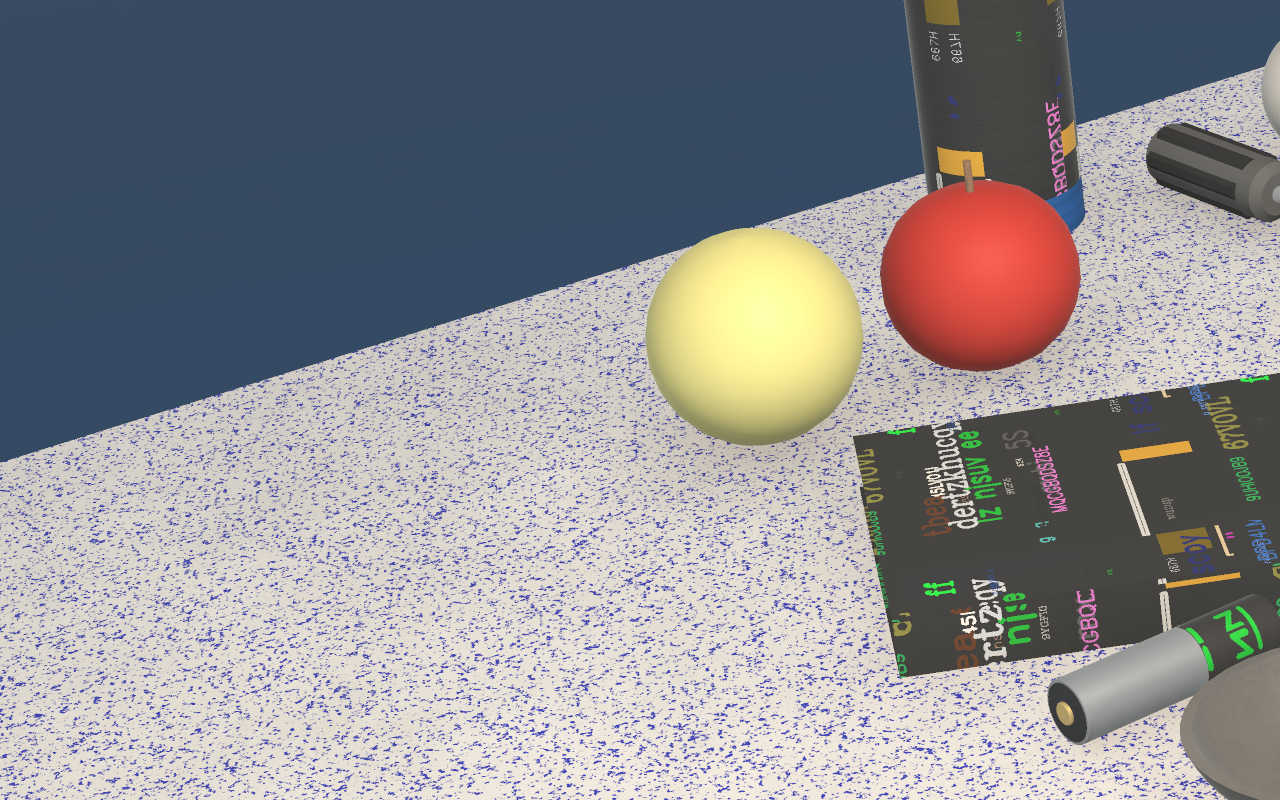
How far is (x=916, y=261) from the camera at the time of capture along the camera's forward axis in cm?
122.4

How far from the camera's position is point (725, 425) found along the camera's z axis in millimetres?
1200

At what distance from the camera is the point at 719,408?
3.918 ft

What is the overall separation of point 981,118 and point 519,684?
30.9cm

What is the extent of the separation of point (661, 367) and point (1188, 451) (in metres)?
0.166

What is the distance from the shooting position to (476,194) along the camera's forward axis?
13.230ft

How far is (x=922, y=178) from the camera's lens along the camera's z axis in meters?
1.405

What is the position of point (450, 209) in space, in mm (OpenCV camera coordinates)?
(-191, -192, 4005)

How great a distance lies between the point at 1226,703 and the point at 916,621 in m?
0.099

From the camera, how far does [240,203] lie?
4107mm

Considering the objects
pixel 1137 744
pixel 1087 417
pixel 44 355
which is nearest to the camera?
pixel 1137 744

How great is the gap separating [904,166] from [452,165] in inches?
19.40

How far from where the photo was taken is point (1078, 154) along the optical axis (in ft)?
4.405

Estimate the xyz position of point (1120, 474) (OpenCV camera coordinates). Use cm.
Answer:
(13.7, 2.1, 112.9)

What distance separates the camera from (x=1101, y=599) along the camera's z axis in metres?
1.070

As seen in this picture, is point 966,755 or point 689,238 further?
point 689,238

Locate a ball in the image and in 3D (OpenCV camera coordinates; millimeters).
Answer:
[754, 336], at (34, -19, 1183)

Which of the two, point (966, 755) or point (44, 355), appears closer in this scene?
point (966, 755)
